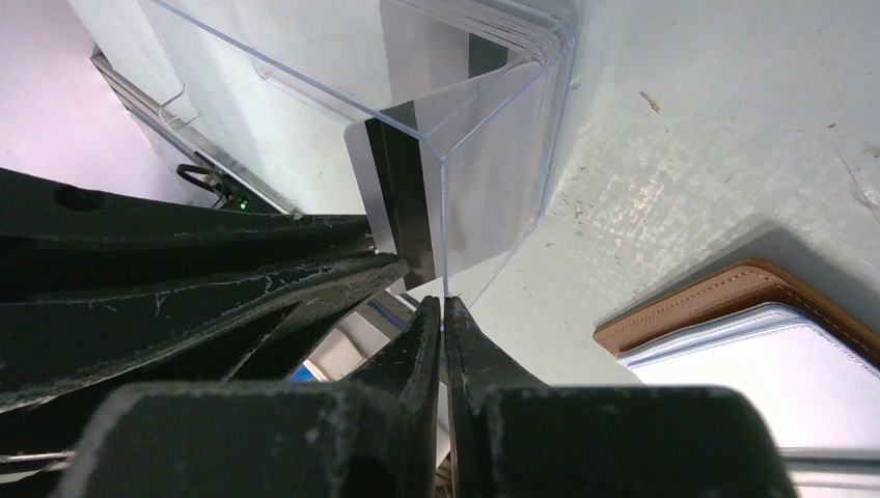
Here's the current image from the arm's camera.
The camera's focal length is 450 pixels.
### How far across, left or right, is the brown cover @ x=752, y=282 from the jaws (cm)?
right: 9.3

